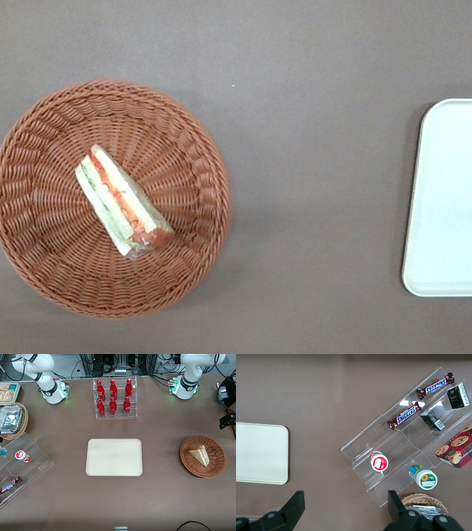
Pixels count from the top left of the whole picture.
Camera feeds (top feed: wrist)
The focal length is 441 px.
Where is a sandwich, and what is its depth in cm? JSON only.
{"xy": [125, 201], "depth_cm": 49.0}
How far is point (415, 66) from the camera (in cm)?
54.6
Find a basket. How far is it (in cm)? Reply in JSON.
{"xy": [46, 266], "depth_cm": 58.1}
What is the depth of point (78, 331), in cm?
63.3
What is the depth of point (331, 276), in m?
0.613
